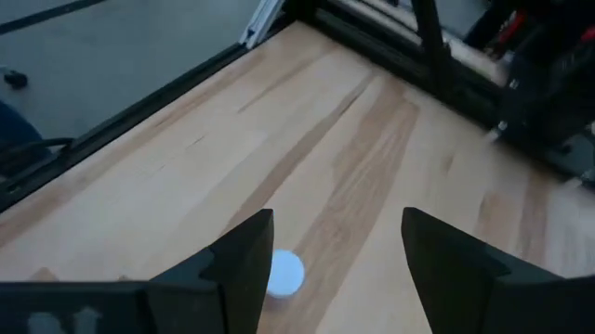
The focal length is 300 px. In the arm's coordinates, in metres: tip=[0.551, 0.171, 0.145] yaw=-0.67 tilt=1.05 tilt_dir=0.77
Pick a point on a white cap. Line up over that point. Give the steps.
White cap: at (288, 272)
Spot straight below the gripper: (289, 288)
Gap right in the picture ≈ 0.000 m
Gap up in the picture ≈ 0.009 m
Picture right, in the arm's axes = (cos(yaw), sin(yaw)) = (cos(-0.67), sin(-0.67)) = (0.784, -0.621)
Picture up, in the arm's axes = (-sin(yaw), cos(yaw)) = (0.621, 0.784)
Move = gap right × picture right + gap up × picture up = 0.000 × (0.784, -0.621) + 0.009 × (0.621, 0.784) = (0.006, 0.007) m
Target = tip + move = (0.551, 0.171) + (0.006, 0.007) = (0.557, 0.178) m
Distance to move = √(0.006² + 0.007²) = 0.009 m
Lined up before the move (within 0.02 m)? 0.009 < 0.02, so yes
